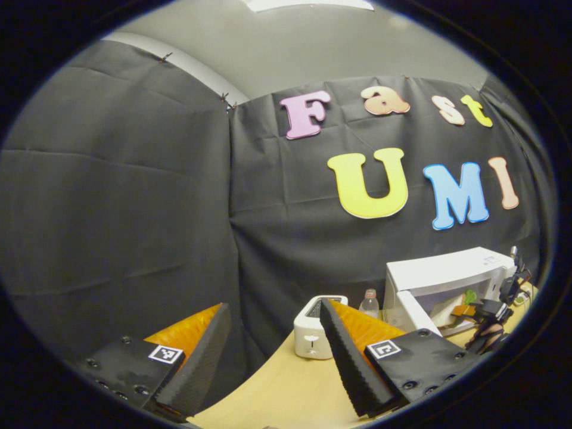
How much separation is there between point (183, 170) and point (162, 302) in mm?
567

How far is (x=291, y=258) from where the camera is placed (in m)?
0.81

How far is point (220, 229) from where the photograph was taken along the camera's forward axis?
79.6 centimetres

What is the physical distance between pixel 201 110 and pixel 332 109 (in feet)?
2.37

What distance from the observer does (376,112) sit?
2.599ft

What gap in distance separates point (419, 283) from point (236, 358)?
2.850 ft

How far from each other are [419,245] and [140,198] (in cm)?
106.4

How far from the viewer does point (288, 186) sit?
2.849 feet

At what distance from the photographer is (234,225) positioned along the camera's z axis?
89.0 centimetres

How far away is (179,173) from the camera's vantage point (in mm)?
641

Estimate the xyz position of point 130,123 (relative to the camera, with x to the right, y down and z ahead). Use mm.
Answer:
(-559, -387, 442)

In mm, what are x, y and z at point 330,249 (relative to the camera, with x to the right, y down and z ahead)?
(186, 166, 764)

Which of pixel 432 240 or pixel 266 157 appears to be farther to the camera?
pixel 266 157

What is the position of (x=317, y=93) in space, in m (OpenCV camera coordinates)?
(0.210, -0.847, 0.942)

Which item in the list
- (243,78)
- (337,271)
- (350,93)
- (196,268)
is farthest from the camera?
(243,78)

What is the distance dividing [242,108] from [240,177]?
24.96 inches

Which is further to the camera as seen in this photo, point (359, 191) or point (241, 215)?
point (241, 215)

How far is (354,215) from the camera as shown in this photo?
0.75 meters

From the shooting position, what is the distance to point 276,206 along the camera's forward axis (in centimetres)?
86.1

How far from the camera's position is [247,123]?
103.6 cm

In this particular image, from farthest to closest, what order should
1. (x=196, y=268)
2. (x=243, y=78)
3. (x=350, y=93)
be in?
(x=243, y=78)
(x=350, y=93)
(x=196, y=268)

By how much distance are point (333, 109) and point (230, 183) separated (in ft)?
2.42

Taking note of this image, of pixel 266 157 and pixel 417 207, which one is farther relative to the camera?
pixel 266 157
